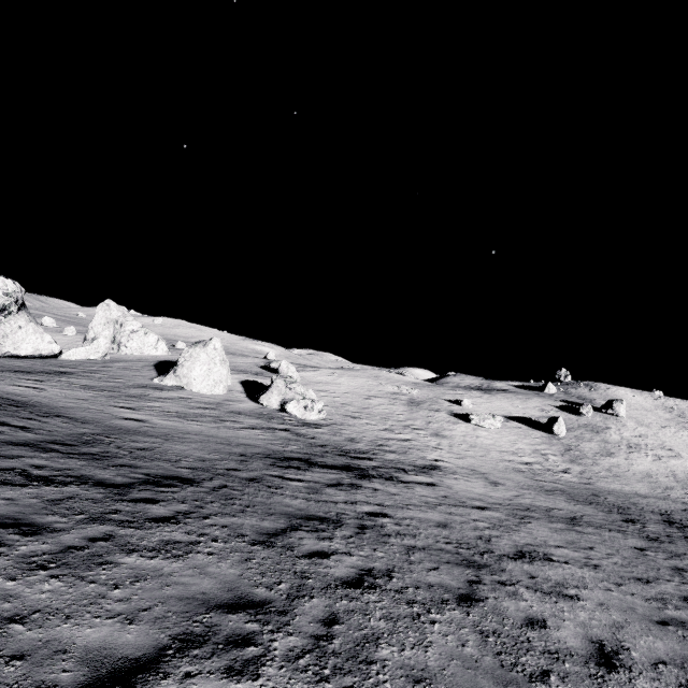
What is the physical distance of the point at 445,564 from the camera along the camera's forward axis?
25.8 ft

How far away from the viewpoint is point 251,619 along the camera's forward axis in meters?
4.71

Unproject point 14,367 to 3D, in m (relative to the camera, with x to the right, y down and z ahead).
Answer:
(-23.84, 1.67, 24.89)

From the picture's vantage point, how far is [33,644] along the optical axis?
361 centimetres

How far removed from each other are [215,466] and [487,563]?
8712 millimetres

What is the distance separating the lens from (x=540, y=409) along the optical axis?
4859 cm

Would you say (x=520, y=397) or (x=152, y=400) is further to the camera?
(x=520, y=397)

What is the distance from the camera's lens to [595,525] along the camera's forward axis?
14.7 meters

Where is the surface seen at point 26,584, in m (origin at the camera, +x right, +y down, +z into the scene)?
(-4.10, 3.10, 4.44)

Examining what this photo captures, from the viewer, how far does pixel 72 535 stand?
5789mm

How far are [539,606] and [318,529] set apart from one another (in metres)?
4.79

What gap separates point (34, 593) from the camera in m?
4.31

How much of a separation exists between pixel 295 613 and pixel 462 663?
243 centimetres

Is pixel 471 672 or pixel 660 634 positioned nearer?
pixel 471 672

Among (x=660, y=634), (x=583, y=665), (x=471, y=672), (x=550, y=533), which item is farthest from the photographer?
(x=550, y=533)

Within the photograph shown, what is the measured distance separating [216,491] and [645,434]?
53639 mm

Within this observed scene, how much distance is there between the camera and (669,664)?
578 cm

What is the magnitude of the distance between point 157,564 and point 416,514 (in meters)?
8.07

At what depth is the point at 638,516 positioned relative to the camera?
720 inches

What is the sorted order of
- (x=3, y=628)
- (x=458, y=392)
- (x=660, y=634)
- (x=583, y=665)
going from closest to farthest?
(x=3, y=628), (x=583, y=665), (x=660, y=634), (x=458, y=392)

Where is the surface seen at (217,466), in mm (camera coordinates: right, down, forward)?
(-4360, 4212, 11875)

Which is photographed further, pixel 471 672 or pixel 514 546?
pixel 514 546

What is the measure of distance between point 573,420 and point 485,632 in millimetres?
48453
